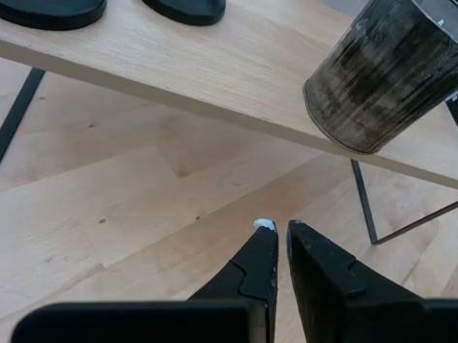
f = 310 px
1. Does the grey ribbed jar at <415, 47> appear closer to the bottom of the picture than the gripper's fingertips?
No.
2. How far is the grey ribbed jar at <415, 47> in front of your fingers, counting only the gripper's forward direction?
Something like 80 mm.
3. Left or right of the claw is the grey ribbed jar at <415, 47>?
Right!
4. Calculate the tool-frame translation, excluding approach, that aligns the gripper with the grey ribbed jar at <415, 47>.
Go 76 mm to the right and 64 mm up.
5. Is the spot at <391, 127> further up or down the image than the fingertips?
In the image, the spot at <391, 127> appears further up.
